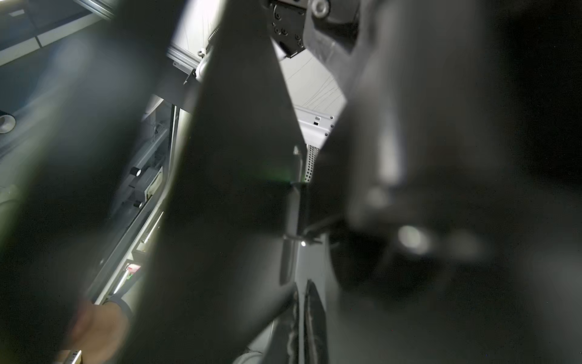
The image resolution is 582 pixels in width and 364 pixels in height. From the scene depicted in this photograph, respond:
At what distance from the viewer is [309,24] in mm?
87

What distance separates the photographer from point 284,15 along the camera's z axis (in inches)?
7.52

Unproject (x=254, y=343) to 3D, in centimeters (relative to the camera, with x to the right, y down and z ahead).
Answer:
(-1.4, 5.2, 6.8)

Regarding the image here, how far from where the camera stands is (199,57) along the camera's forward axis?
63.6 centimetres

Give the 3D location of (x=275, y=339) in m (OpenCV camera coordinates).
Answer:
(-0.007, 0.047, 0.063)

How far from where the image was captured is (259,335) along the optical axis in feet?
0.231

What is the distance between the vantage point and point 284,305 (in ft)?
0.259

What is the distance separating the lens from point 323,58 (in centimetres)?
8.6

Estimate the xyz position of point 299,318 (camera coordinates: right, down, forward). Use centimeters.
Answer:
(0.1, 4.8, 7.4)

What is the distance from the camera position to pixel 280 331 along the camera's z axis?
6.6 cm

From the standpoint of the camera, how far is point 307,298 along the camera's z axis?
80 mm

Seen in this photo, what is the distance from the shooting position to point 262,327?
0.240 ft
